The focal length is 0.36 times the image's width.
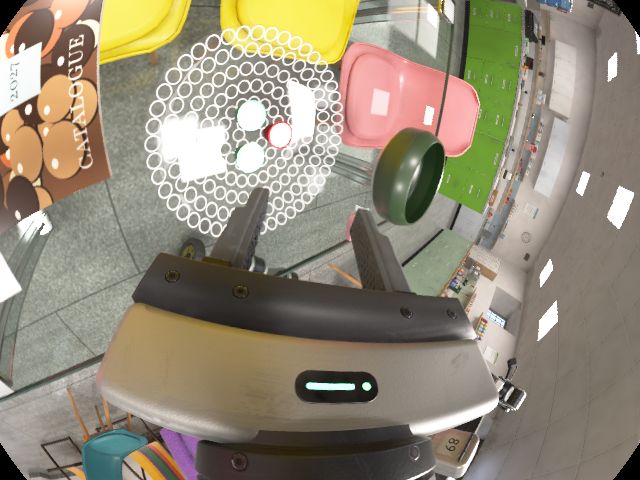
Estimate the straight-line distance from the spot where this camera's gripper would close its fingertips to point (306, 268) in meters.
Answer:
1.757

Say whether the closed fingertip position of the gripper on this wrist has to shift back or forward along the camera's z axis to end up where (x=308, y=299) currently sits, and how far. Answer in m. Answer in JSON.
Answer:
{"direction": "back", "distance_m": 0.089}

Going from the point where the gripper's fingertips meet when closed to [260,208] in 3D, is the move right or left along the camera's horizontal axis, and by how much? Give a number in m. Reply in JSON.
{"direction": "left", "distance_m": 0.026}

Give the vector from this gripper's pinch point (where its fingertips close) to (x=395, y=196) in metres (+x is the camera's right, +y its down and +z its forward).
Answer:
(0.172, -0.077, 0.328)

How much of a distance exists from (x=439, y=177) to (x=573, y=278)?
156.42 inches

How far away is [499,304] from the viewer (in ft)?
14.225

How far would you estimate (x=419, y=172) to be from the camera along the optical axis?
25.88 inches

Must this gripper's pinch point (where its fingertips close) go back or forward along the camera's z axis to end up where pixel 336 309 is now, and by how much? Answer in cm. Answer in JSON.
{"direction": "back", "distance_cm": 9.0}

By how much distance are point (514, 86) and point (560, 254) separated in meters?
3.587

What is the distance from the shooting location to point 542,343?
6.651 feet

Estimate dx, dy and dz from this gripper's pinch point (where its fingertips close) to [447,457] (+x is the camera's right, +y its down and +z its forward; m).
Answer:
(0.328, 0.569, 0.170)

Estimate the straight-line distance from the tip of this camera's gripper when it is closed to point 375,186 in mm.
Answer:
392

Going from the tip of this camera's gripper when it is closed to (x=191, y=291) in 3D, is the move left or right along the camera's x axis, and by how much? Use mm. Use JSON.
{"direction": "left", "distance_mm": 28}

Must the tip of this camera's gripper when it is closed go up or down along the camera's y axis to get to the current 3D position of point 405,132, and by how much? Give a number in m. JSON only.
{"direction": "up", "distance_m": 0.231}

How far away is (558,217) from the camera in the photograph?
11.947ft

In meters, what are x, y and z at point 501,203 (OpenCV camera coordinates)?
(2.978, -0.599, 2.888)

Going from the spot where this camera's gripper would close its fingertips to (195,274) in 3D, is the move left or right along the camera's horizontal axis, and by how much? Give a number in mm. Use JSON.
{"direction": "left", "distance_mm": 30}

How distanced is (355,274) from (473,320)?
289.5cm

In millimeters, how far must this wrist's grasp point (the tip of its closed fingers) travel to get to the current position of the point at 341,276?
2303

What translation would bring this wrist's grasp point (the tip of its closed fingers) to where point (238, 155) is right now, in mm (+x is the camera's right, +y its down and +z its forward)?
(-97, -87, 110)
